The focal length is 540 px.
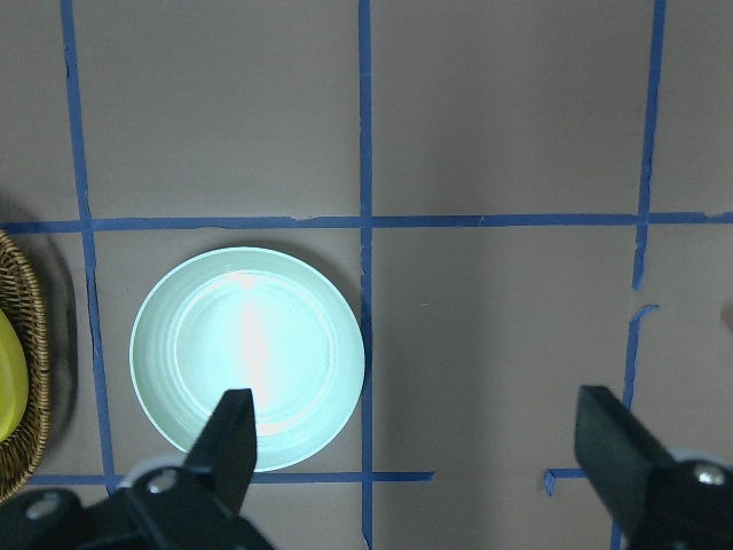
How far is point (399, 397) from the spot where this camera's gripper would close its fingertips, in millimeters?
334

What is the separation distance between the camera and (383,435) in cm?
49.0

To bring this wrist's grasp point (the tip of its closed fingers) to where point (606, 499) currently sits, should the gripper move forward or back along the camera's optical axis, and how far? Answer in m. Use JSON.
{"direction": "back", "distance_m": 0.031}

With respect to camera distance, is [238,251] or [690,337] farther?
[690,337]

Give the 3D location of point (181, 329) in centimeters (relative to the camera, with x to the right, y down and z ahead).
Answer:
(-16.8, 4.9, 46.3)

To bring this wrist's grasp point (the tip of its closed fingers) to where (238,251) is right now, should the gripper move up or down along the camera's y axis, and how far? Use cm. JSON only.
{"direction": "up", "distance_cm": 5.6}

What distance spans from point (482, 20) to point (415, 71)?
6.8 centimetres

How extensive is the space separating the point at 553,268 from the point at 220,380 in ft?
1.014

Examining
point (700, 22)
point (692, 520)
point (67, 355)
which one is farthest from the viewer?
point (67, 355)

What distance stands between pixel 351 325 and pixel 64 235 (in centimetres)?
25.7

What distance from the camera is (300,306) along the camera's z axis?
1.516 feet

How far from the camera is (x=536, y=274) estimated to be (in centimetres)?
46.9

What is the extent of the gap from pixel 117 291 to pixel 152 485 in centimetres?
41.2

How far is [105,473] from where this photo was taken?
19.42 inches

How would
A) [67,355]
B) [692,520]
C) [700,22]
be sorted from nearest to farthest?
[692,520] → [700,22] → [67,355]

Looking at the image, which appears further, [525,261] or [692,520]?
[525,261]

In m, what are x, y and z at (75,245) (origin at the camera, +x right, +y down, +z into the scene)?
(-0.258, -0.023, 0.459)

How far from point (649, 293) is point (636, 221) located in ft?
0.217

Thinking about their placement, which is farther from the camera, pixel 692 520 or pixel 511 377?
pixel 511 377

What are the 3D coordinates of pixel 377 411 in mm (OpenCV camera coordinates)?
(1, 126, 487)

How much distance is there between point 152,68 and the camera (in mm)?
436

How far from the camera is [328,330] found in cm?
46.4

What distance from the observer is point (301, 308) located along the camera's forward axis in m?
0.463

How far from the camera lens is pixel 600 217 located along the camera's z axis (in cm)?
46.2

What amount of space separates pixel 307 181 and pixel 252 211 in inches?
2.10

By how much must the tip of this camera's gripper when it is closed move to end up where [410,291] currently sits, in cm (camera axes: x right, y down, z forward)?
(1.9, -2.2, 31.0)

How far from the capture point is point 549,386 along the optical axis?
0.485 meters
